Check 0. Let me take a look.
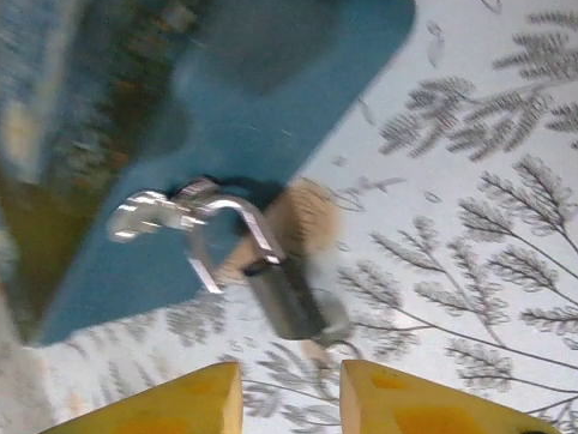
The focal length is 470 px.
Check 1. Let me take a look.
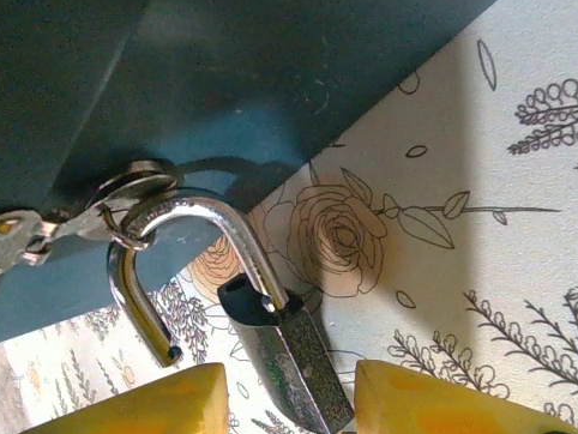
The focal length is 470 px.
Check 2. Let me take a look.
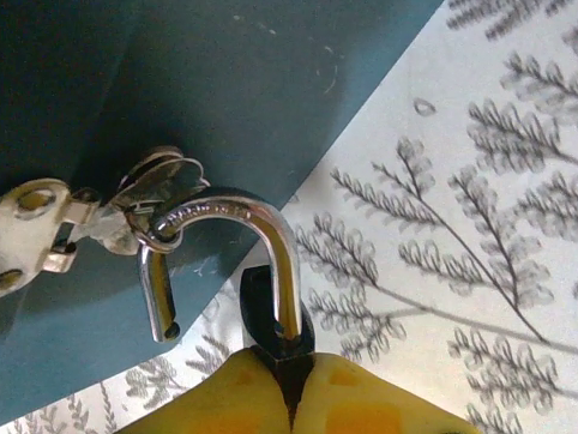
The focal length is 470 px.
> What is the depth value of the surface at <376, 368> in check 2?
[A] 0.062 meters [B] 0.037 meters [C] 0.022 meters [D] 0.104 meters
[D] 0.104 meters
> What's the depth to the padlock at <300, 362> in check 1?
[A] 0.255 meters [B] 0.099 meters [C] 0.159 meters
[B] 0.099 meters
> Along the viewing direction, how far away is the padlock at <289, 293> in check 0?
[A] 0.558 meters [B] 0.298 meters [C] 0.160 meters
[C] 0.160 meters
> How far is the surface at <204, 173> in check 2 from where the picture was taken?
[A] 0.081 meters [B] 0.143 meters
[A] 0.081 meters
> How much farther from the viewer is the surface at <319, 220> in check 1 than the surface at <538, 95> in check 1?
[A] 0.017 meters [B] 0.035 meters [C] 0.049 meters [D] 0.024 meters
[B] 0.035 meters
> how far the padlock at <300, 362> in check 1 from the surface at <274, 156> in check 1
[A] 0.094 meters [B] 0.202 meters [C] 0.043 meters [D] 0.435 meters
[C] 0.043 meters
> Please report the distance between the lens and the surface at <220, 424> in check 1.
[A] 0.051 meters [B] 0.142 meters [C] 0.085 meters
[C] 0.085 meters
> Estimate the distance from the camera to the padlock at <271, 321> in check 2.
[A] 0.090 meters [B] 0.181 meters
[A] 0.090 meters
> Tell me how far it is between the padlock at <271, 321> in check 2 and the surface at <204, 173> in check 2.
0.031 meters
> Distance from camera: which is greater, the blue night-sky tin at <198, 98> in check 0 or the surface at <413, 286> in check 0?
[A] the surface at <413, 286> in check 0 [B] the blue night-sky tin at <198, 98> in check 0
[A] the surface at <413, 286> in check 0
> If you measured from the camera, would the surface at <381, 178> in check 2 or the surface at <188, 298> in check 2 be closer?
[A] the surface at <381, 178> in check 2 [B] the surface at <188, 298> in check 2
[A] the surface at <381, 178> in check 2
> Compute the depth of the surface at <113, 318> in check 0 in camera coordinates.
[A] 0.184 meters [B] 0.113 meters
[A] 0.184 meters
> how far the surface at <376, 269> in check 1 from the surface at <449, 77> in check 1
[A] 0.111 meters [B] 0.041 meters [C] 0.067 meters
[B] 0.041 meters
